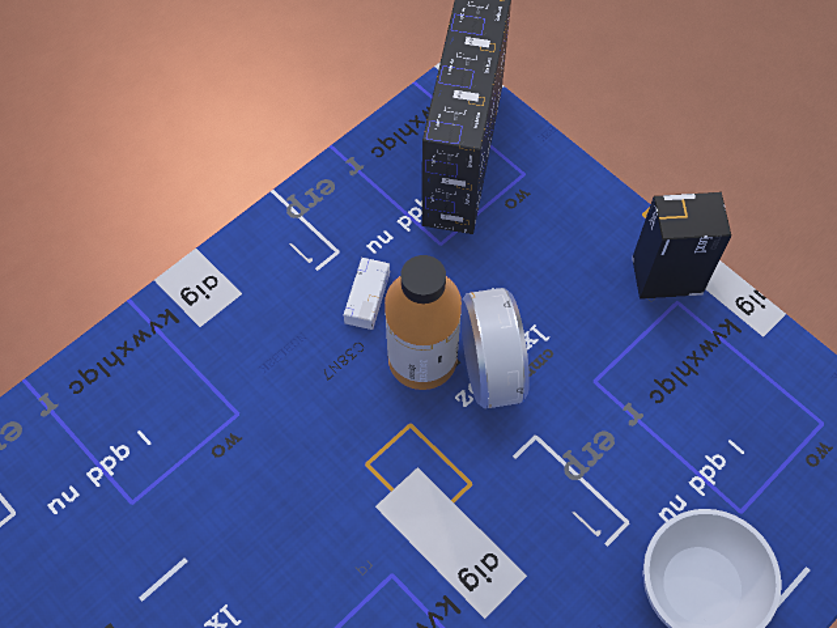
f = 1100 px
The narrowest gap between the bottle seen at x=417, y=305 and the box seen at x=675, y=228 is 15 centimetres.
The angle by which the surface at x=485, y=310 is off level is 16 deg.
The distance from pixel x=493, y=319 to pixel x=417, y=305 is 6 centimetres.
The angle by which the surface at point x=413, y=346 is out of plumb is 0 deg.
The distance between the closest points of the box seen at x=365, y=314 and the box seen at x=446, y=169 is 5 centimetres.
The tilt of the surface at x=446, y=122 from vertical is 90 deg.
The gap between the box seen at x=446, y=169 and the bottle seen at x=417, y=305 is 9 centimetres.
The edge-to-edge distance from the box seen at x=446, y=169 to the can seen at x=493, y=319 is 8 centimetres.
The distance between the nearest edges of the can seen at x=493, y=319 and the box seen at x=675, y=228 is 11 centimetres.
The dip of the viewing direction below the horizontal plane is 63 deg.
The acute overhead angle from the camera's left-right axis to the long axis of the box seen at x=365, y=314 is 76 deg.
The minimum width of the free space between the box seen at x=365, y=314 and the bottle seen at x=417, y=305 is 2 centimetres.
